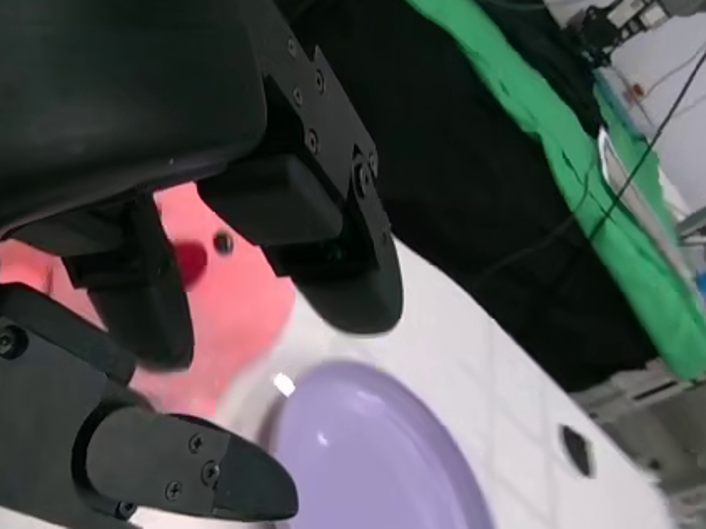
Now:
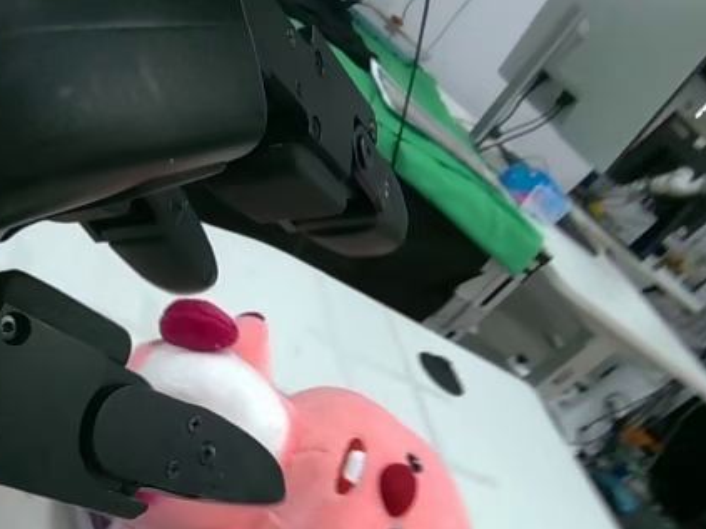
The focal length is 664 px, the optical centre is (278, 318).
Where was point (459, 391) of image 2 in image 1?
[589, 473]
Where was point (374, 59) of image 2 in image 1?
[604, 127]
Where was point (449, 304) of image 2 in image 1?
[600, 387]
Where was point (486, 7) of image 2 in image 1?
out of view
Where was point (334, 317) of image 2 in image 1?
[494, 366]
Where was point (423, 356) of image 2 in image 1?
[564, 428]
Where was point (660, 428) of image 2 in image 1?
out of view
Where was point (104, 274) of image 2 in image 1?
hidden
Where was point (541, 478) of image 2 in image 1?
out of view
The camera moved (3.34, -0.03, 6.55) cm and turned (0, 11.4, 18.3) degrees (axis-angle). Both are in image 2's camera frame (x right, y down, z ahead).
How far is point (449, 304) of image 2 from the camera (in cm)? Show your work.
Same point in image 1: (600, 387)
Lens distortion: small
Without the rotation = (600, 387) rotated by (0, -11.4, -18.3) degrees = (456, 305)
Shift in x = 456 − 449 = 7 px, too small to triangulate
Depth ≈ 105.5 cm
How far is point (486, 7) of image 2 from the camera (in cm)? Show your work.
Same point in image 1: out of view, so can't triangulate
Depth ≈ 197.1 cm
